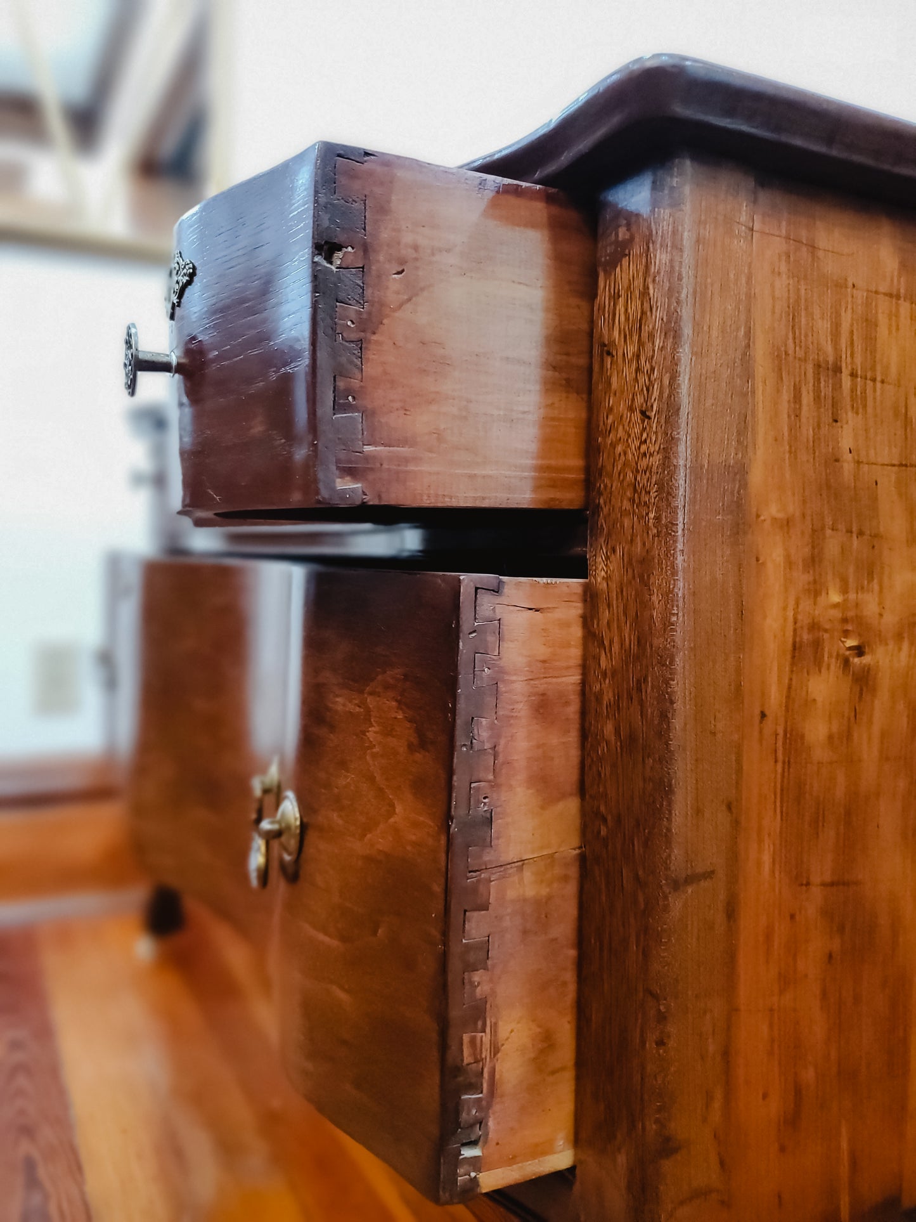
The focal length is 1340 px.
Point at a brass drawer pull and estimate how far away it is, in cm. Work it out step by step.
Pixel: (275, 830)
Edges: (265, 886), (275, 760)
Size in pixels = sqrt((275 - 265)^2 + (886 - 760)^2) = 126 px
Actual size: about 5.4 cm
Depth = focal length * actual size / size in pixels = 1340 * 5.4 / 126 = 57.4 cm
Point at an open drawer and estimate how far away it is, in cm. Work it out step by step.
Pixel: (381, 838)
Edges: (274, 565), (513, 1181)
Size in pixels = sqrt((513 - 274)^2 + (1181 - 565)^2) = 661 px
Actual size: about 25.2 cm
Depth = focal length * actual size / size in pixels = 1340 * 25.2 / 661 = 51.1 cm
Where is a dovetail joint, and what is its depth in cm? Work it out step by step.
Pixel: (471, 900)
Edges: (462, 1198), (477, 577)
Size in pixels = sqrt((477 - 462)^2 + (1198 - 577)^2) = 621 px
Actual size: about 22.5 cm
Depth = focal length * actual size / size in pixels = 1340 * 22.5 / 621 = 48.6 cm
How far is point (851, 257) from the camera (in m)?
0.532
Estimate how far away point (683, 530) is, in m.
0.488
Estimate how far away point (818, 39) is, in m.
0.661
